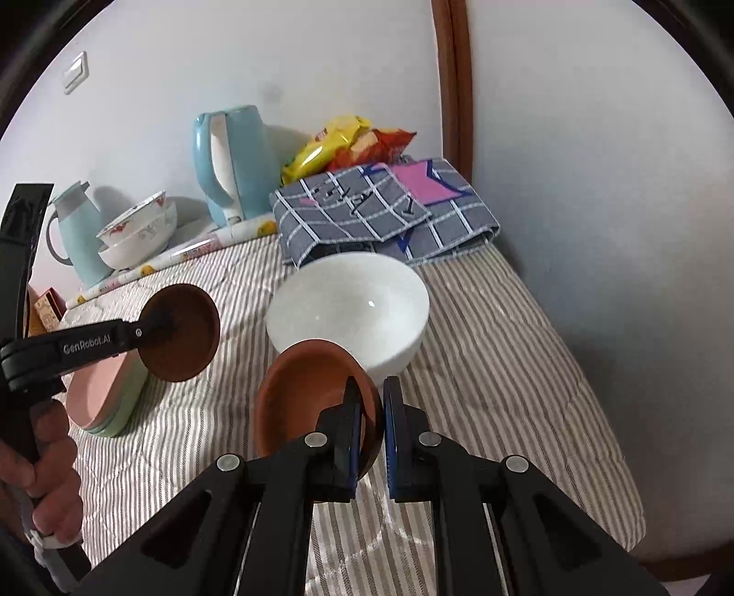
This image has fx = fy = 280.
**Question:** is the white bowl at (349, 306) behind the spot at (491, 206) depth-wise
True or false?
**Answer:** false

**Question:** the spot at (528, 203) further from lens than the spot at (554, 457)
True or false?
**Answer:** true

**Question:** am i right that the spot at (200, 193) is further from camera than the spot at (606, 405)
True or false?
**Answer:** true

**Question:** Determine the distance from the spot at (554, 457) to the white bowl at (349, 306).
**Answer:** about 0.216 m

